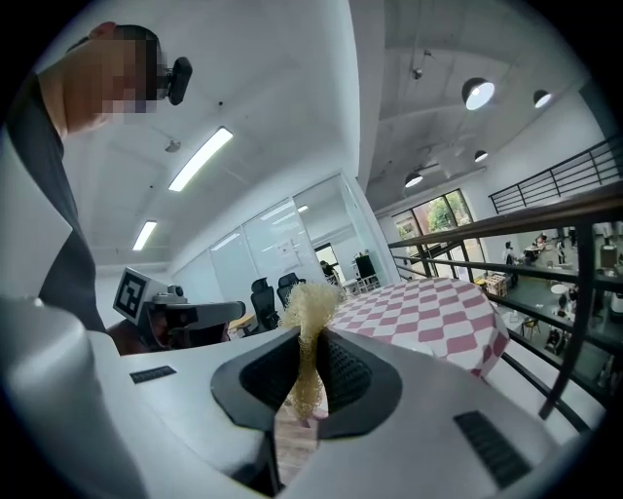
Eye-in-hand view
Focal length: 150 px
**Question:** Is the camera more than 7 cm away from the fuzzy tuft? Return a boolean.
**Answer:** True

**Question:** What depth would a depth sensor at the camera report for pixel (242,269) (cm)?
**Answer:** 257 cm

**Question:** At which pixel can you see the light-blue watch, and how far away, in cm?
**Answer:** No light-blue watch visible

